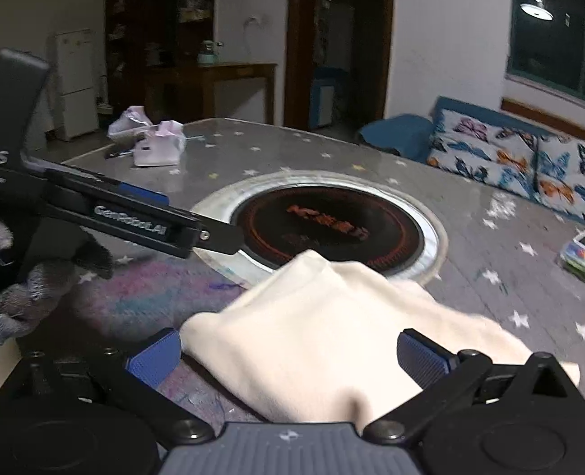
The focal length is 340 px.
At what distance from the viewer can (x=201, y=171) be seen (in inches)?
20.92

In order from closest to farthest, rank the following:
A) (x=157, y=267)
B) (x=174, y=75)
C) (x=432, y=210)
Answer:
1. (x=157, y=267)
2. (x=432, y=210)
3. (x=174, y=75)

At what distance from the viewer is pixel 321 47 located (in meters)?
3.61

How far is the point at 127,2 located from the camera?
9.990ft

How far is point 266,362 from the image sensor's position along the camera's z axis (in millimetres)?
191

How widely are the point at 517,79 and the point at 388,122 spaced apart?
4.328ft

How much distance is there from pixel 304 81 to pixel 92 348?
2.76 m

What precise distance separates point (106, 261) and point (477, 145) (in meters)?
1.89

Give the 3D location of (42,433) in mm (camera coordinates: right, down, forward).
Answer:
(-44, 34, 39)

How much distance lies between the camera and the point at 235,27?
2.49 meters

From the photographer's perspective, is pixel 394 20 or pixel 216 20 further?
pixel 216 20

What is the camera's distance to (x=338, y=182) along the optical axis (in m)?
0.52

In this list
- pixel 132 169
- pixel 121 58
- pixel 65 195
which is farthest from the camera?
pixel 121 58

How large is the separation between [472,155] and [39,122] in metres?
4.50

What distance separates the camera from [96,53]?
3.42m

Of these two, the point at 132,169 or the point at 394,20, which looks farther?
the point at 394,20

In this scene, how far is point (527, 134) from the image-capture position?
1503 mm

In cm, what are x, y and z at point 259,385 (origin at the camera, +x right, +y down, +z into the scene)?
(-1.9, 8.6, 18.0)

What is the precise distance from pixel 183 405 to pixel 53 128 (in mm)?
4626

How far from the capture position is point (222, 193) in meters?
0.46

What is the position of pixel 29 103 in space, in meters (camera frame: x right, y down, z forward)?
(-0.120, -0.063, 0.109)

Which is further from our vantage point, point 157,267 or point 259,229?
point 259,229

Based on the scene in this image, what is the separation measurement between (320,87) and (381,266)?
330.7cm
